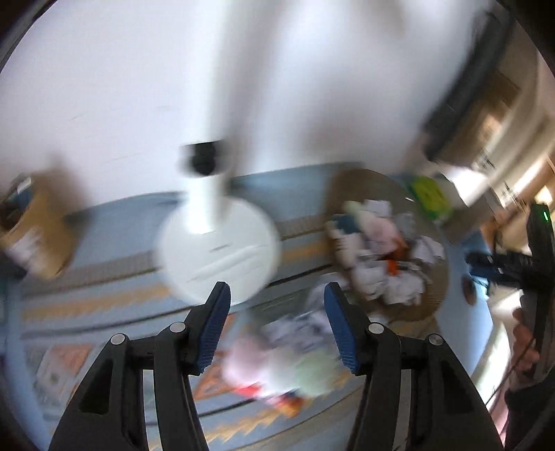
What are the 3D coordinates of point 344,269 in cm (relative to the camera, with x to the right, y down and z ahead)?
(8.9, 4.8, 25.9)

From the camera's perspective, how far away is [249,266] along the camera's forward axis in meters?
0.254

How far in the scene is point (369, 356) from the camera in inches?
2.39

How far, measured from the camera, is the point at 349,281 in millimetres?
253

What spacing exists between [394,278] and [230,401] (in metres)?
0.263

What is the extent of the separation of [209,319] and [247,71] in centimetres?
22.5

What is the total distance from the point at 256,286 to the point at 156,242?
0.137 m

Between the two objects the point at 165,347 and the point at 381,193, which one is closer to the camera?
the point at 165,347

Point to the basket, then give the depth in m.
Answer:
(437, 298), 0.244 m

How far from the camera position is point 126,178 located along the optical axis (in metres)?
0.226

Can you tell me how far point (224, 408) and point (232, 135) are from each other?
0.329 m

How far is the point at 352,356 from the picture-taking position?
6.5 cm

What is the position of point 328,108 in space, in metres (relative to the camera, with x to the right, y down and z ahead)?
(0.077, -0.177, 0.261)

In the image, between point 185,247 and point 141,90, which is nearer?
point 141,90

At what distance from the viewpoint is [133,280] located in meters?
0.217

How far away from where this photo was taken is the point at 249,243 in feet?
0.888

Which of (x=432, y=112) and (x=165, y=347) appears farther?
(x=432, y=112)

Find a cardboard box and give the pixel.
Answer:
(31, 239)

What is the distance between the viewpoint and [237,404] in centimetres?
17.6
